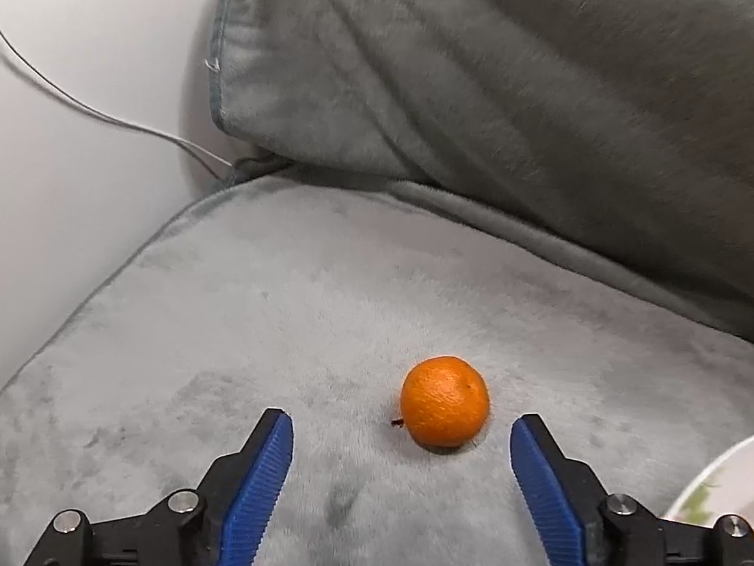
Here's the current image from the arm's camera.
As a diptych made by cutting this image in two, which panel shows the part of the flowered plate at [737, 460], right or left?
right
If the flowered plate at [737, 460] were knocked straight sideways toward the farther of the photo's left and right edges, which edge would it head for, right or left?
left
